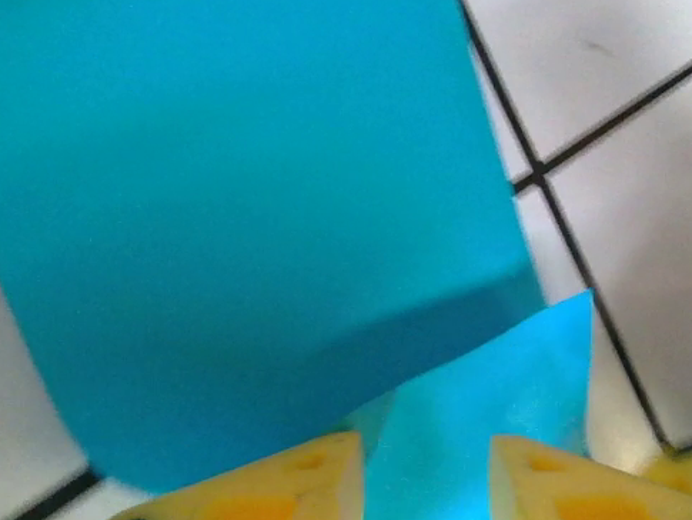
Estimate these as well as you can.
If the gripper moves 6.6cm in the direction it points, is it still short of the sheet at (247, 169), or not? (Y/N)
N
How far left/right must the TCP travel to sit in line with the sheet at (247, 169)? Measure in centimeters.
3.2cm left
